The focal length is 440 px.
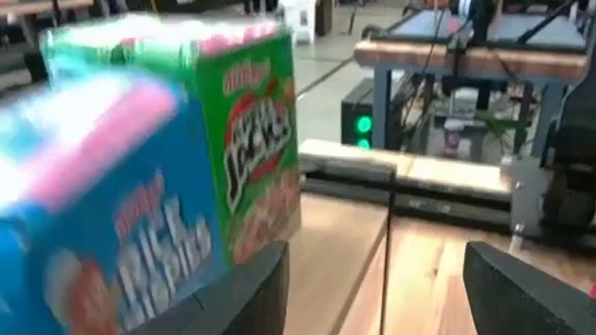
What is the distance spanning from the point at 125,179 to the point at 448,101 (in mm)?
2888

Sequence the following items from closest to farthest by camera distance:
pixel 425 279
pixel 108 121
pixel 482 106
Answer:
1. pixel 108 121
2. pixel 425 279
3. pixel 482 106

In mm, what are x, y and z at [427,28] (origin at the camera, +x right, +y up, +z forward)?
(529, 565, 1754)

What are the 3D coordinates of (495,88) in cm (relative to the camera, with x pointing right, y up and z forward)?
(130.3, 52.4, 276.8)

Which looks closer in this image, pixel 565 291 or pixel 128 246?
pixel 565 291

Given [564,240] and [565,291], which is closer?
[565,291]

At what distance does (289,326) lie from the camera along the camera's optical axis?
204mm

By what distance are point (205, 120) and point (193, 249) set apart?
0.177ft

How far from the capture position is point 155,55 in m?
0.185

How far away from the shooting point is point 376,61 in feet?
5.047

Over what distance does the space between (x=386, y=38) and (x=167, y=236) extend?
1585mm

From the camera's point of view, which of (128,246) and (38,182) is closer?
(38,182)

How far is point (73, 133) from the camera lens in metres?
0.133

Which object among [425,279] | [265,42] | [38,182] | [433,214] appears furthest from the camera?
[433,214]

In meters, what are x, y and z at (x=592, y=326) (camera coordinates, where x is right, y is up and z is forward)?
(0.044, -0.024, 0.059)

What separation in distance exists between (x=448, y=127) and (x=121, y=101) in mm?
2163

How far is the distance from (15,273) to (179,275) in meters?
0.076

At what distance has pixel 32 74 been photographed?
3073mm

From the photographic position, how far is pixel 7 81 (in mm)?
3311

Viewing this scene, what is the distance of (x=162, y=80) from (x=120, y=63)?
25mm

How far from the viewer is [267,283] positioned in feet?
0.270

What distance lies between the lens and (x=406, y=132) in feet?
8.513

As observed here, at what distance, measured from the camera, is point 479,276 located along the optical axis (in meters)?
0.092
